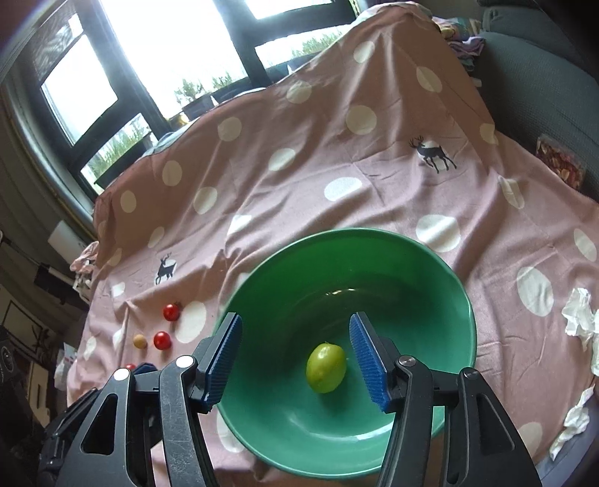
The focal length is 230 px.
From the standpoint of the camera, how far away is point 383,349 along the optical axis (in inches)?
3.30

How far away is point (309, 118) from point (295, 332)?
459 mm

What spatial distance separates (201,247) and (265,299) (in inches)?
10.13

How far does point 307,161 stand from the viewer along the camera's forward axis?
0.459m

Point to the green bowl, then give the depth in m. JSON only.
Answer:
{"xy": [464, 311], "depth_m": 0.126}

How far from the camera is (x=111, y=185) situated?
539 millimetres

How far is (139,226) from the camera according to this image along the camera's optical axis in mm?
569

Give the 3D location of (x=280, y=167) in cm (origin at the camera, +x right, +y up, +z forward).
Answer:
(-3.9, 19.0, 46.2)

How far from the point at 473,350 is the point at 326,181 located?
368 millimetres

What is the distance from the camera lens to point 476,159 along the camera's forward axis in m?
0.312

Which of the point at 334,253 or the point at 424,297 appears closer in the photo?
the point at 424,297

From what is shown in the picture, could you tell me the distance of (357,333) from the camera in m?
0.104

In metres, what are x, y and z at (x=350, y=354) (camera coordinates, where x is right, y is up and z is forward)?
(0.051, -0.095, 0.208)

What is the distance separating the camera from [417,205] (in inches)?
11.61

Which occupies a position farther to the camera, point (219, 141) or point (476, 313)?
point (219, 141)

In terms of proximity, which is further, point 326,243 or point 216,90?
point 216,90

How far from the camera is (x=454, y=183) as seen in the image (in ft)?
1.023

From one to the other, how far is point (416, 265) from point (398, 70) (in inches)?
17.16

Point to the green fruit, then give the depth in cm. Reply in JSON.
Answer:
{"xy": [326, 368], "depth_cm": 17.8}
